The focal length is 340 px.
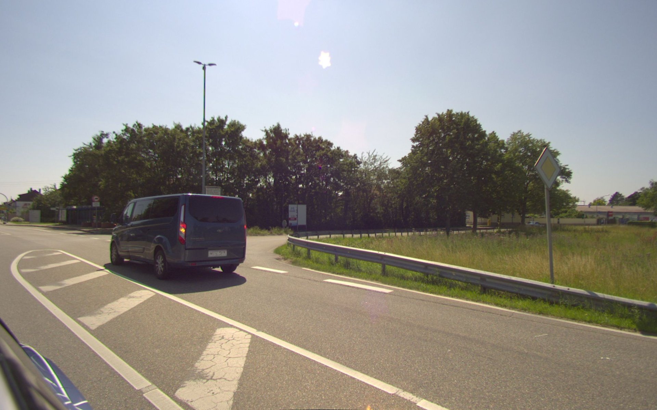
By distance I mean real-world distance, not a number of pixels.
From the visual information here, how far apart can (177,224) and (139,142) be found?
96.0ft

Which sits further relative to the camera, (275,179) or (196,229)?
(275,179)

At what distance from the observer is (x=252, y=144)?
39291 millimetres

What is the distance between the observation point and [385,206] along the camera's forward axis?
56.3 metres

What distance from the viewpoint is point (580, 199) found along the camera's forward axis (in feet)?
248

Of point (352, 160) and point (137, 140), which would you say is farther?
point (352, 160)

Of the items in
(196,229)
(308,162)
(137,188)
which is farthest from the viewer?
(308,162)

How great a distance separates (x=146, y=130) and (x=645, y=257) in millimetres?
41030

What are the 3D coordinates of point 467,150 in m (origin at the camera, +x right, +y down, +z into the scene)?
(15.99, -5.73, 37.83)

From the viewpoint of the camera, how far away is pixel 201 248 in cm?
665

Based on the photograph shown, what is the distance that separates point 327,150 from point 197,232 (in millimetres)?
37634

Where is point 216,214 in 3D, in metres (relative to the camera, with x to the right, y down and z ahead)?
(-2.14, 0.21, 6.82)

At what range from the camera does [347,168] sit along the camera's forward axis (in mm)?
47587

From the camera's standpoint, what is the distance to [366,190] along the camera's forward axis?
48.1 m

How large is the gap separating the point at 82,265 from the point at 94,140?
132 feet

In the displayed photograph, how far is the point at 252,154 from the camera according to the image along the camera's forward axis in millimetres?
37511

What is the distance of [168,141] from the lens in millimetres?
35005

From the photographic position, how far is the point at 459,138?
120 ft

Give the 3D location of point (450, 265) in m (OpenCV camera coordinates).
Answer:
(5.16, 2.47, 13.92)

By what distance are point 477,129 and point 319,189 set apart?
21076mm

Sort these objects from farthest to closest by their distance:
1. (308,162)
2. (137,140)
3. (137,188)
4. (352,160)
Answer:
(352,160) → (308,162) → (137,140) → (137,188)

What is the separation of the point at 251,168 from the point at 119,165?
14220 millimetres
